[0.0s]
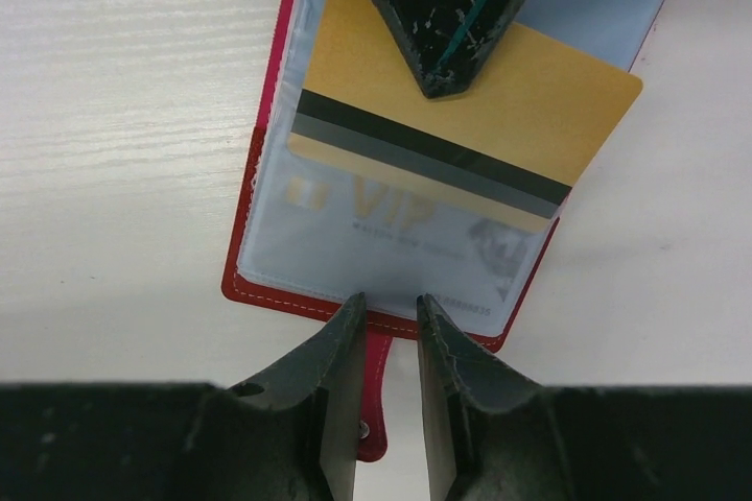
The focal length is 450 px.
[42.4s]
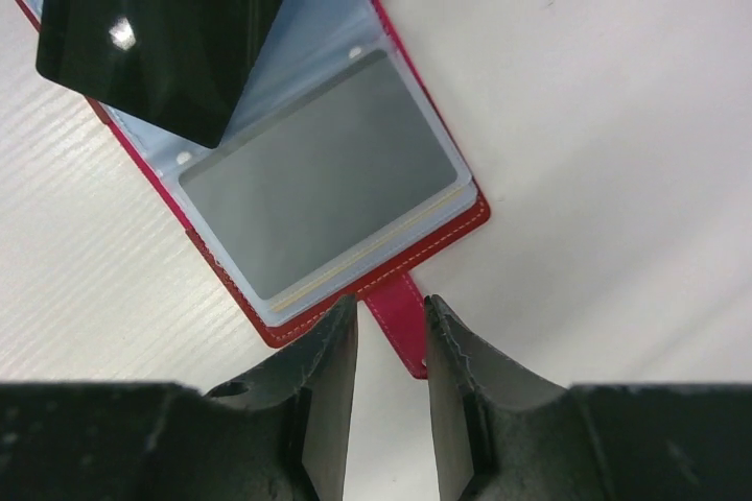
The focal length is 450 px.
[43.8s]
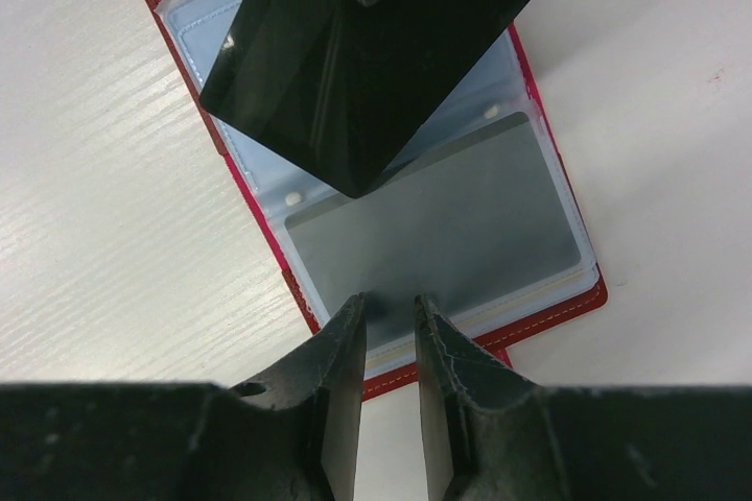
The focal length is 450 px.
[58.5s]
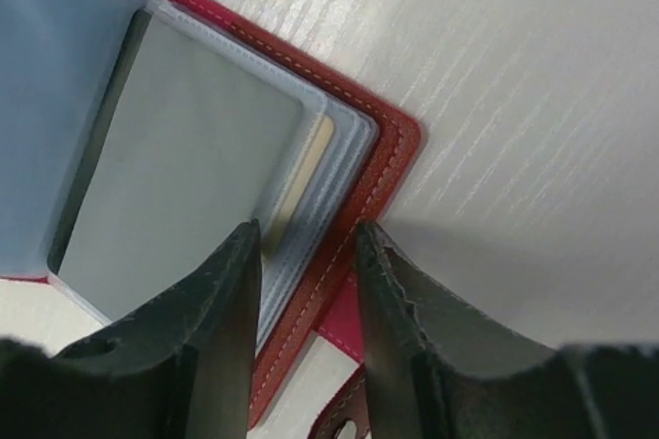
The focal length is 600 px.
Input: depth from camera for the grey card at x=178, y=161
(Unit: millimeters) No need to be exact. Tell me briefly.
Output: About 159 mm from the camera.
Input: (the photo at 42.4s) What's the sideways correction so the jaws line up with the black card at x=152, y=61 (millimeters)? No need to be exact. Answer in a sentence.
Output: My estimate is 71 mm left.
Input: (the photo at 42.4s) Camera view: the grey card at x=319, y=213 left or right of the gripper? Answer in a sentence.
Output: For the grey card at x=319, y=213, it's left.
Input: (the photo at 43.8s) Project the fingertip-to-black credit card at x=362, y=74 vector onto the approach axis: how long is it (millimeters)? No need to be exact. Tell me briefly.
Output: About 28 mm, forward only.
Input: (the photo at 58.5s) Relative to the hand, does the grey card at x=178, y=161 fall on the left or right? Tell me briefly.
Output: Confirmed: left.
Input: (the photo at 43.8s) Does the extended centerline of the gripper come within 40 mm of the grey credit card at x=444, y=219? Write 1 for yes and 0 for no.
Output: 1
